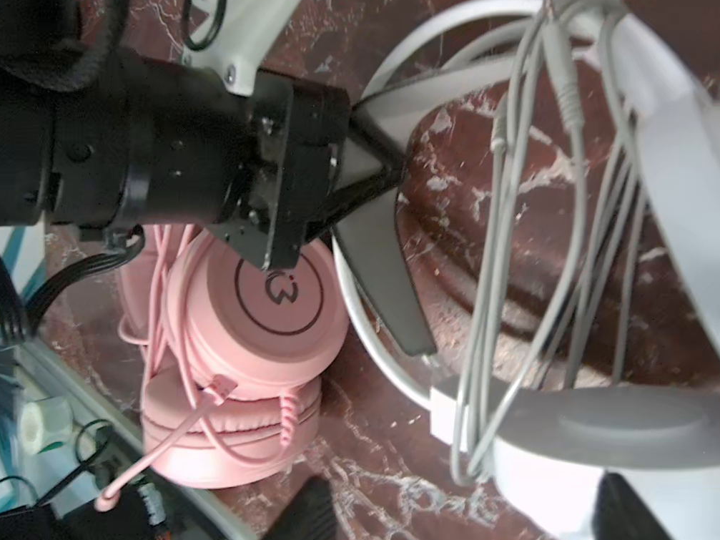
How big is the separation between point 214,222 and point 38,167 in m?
0.059

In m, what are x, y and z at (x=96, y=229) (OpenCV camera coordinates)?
(-0.085, -0.014, 0.184)

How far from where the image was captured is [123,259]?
20.6 cm

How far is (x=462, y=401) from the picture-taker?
0.561 ft

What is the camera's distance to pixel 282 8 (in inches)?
7.32

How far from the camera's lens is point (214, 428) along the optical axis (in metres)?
0.287

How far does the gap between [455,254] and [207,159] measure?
0.454 feet

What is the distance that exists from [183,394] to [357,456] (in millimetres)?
120

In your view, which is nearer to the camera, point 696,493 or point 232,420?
point 696,493

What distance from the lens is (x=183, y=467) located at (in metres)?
0.297

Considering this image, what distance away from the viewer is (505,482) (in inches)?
6.26

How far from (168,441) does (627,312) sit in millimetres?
222

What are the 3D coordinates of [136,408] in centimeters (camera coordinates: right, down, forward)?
(-21.1, 12.5, 55.0)

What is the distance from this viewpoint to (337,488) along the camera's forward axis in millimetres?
371

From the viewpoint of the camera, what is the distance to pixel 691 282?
10.7 centimetres

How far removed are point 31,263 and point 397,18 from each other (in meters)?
0.611

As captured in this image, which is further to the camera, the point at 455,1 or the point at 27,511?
the point at 27,511

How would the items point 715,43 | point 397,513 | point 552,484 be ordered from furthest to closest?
1. point 397,513
2. point 715,43
3. point 552,484

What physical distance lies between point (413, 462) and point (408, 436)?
0.016 m

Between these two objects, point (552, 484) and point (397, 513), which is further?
point (397, 513)

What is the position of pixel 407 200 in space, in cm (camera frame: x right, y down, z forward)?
(2.9, -3.8, 28.2)

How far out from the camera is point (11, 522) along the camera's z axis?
1.498ft

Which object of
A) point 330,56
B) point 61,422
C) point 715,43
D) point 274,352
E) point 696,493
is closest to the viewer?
point 696,493
